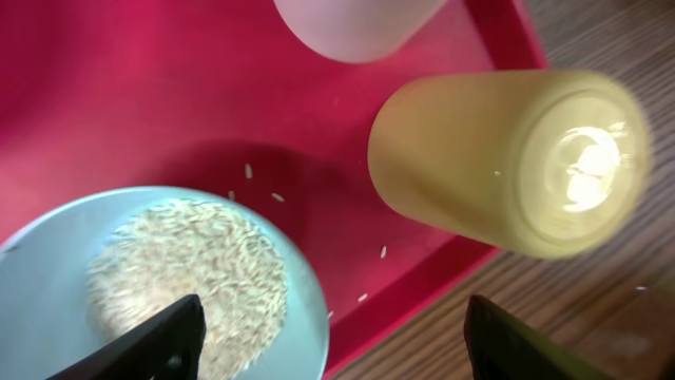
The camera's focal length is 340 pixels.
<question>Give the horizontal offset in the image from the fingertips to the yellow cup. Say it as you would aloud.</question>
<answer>right: forty-six millimetres</answer>
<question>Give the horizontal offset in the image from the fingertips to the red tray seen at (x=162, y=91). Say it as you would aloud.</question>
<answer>left: seventy-four millimetres</answer>
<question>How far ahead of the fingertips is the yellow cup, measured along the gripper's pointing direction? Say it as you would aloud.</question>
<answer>fourteen millimetres</answer>
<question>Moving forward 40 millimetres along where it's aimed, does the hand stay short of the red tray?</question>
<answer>yep</answer>
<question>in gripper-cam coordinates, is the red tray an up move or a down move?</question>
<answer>up</answer>
